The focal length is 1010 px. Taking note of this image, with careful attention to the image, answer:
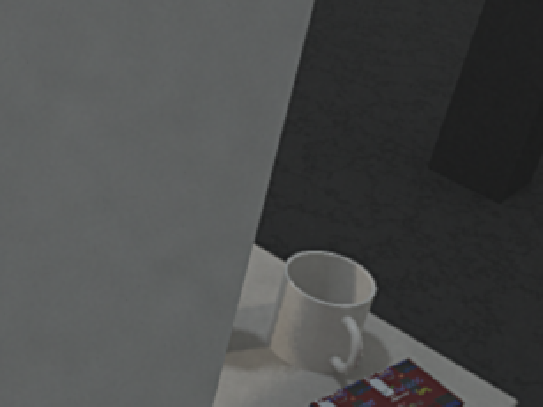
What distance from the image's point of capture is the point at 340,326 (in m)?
0.994

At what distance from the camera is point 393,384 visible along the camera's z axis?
91.0 cm

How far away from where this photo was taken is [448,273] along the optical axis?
2791 mm

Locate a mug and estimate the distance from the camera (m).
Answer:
(319,324), 0.991 m

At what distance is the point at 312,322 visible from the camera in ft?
3.253

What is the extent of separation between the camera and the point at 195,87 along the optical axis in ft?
1.599

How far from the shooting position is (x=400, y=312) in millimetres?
2589

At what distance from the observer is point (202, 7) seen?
462mm
